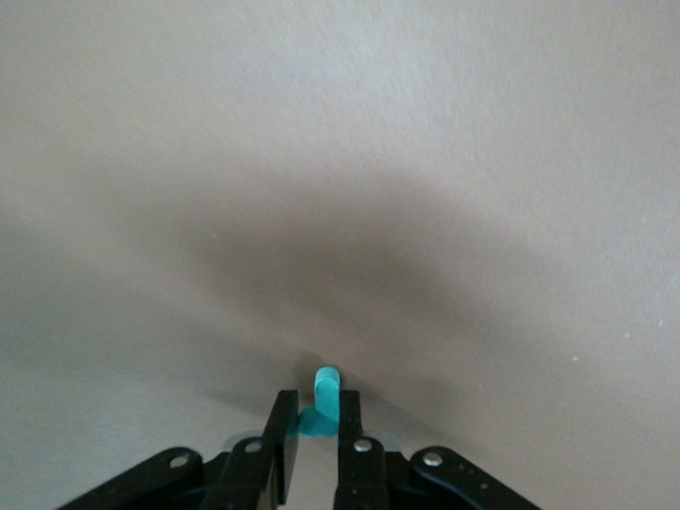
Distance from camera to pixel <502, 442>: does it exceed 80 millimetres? yes
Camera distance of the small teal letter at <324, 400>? 156 millimetres
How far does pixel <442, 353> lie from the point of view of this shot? 159 millimetres
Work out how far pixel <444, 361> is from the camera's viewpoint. 160 millimetres
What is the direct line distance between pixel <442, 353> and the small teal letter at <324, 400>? 49 millimetres
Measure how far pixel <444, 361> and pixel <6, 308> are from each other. 171 millimetres
